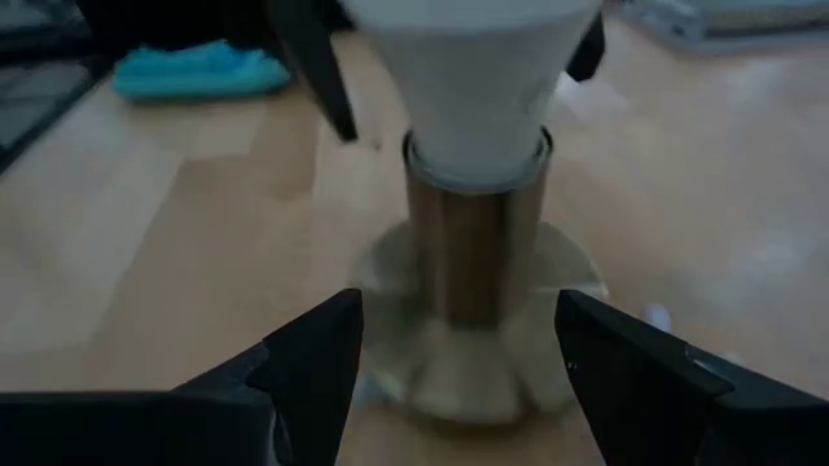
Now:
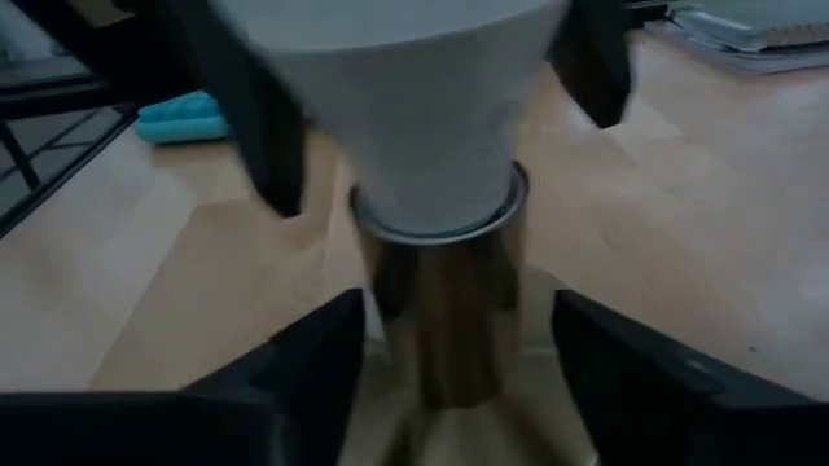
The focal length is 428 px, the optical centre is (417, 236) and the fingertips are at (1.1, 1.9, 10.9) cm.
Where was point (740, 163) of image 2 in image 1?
[678, 133]
